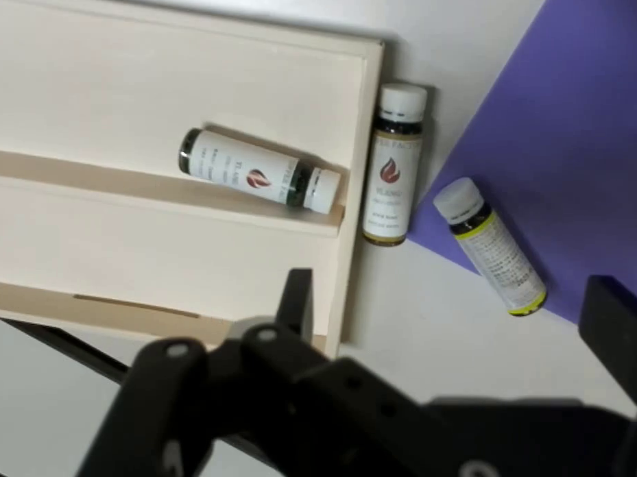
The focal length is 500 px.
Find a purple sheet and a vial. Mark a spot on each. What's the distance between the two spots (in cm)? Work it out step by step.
Purple sheet: at (553, 152), depth ≈ 24.6 cm
Vial: at (483, 236), depth ≈ 24.4 cm
Gap in the image plane ≈ 5.4 cm
Depth gap = 24.6 − 24.4 = 0.2 cm
Total distance = √(gap in the image plane² + depth gap²) = √(5.4² + 0.2²) = 5.4 cm
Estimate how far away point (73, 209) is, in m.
0.29
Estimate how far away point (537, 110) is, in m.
0.24
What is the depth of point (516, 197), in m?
0.26
